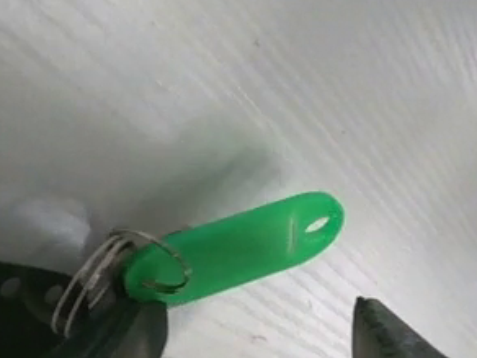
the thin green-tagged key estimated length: 5 centimetres
